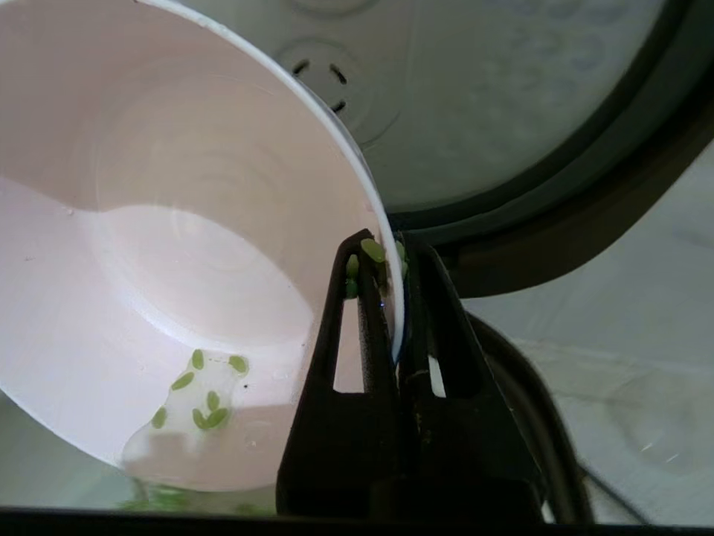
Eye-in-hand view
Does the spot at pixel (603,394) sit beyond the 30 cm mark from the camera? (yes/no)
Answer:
yes
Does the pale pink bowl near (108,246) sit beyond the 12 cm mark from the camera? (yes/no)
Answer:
yes
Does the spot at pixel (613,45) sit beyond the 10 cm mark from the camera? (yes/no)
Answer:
yes
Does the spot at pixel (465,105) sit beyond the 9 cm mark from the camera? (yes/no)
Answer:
yes
